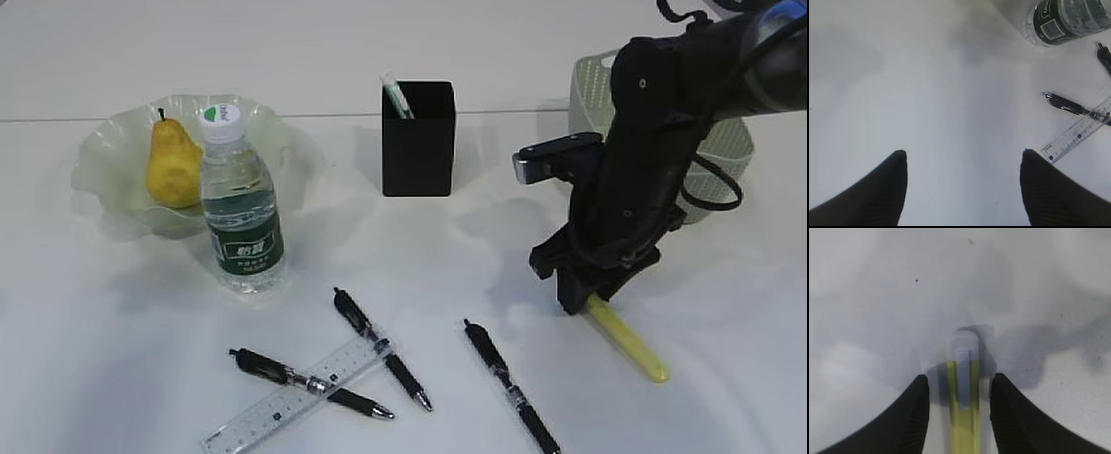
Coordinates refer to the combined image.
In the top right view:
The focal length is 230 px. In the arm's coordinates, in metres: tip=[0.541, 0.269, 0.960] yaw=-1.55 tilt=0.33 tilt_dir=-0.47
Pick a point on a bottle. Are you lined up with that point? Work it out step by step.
Bottle: at (1063, 18)
Spot straight below the gripper: (939, 118)
Error right in the image ≈ 0.117 m
Error up in the image ≈ 0.110 m
Image right, in the arm's axes = (cos(yaw), sin(yaw)) = (cos(-1.55), sin(-1.55)) = (0.021, -1.000)
Image up, in the arm's axes = (-sin(yaw), cos(yaw)) = (1.000, 0.021)
Move = error right · image right + error up · image up = 0.117 · (0.021, -1.000) + 0.110 · (1.000, 0.021) = (0.112, -0.115) m
Goal = tip + move = (0.541, 0.269) + (0.112, -0.115) = (0.653, 0.154) m
Distance to move = √(0.112² + (-0.115)²) = 0.161 m
Lined up (within 0.02 m)? 0.161 ≥ 0.02, so no
